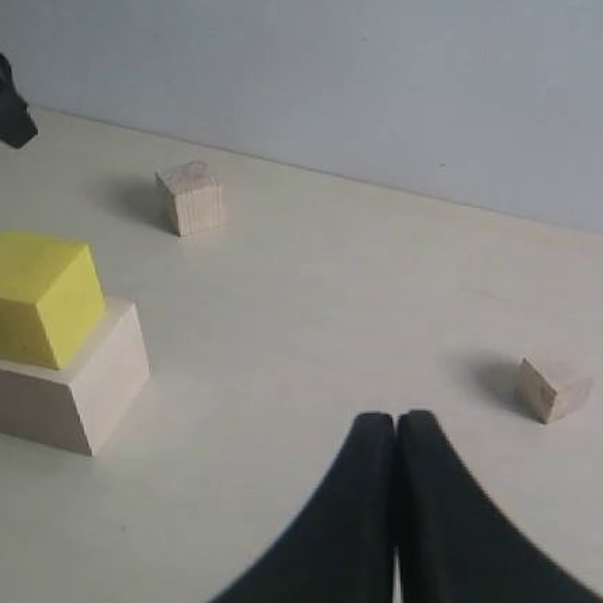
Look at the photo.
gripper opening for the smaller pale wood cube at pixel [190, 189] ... 6 centimetres
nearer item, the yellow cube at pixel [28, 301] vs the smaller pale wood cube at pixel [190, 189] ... The yellow cube
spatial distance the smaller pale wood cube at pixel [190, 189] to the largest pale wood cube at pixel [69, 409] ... 27 centimetres
